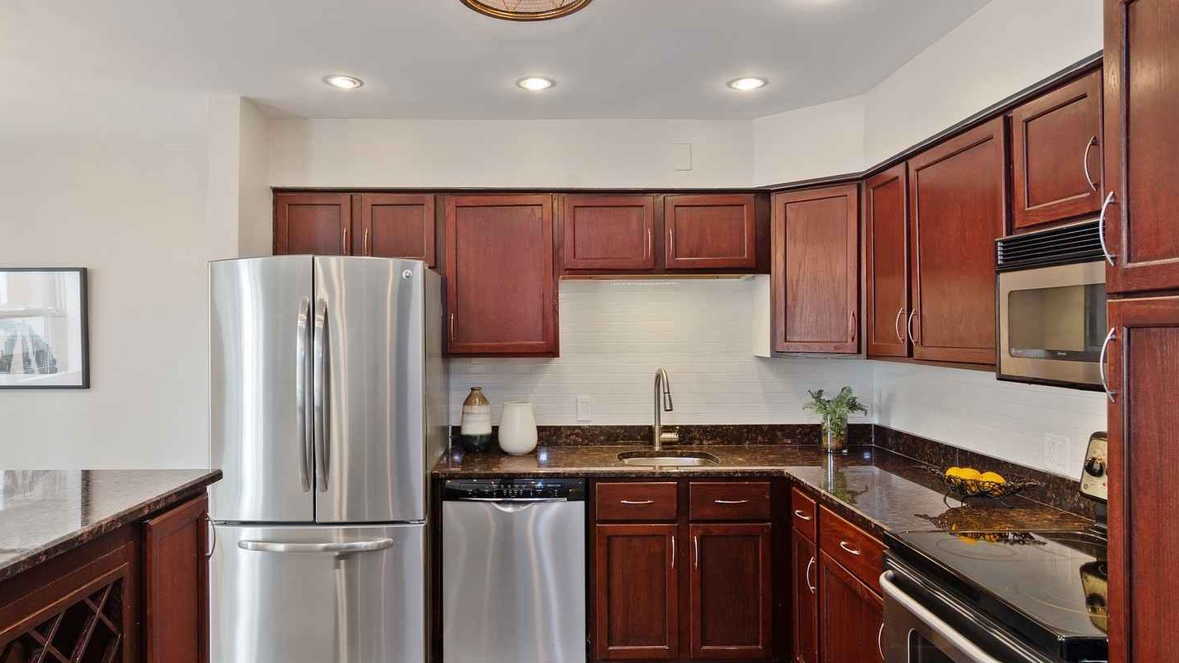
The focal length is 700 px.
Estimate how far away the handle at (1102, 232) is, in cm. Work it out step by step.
Opposite edges: (1109, 191), (1108, 264)
Real size ≈ 13.0 cm
Size in pixels = √((1109 - 1108)² + (264 - 191)²) = 73 px
Distance from the camera = focal length · real size / size in pixels = 700 · 13.0 / 73 = 124.7 cm
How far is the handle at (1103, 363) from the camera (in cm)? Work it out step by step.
Opposite edges: (1110, 327), (1109, 400)
Real size ≈ 13.0 cm
Size in pixels = √((1110 - 1109)² + (400 - 327)²) = 73 px
Distance from the camera = focal length · real size / size in pixels = 700 · 13.0 / 73 = 124.7 cm
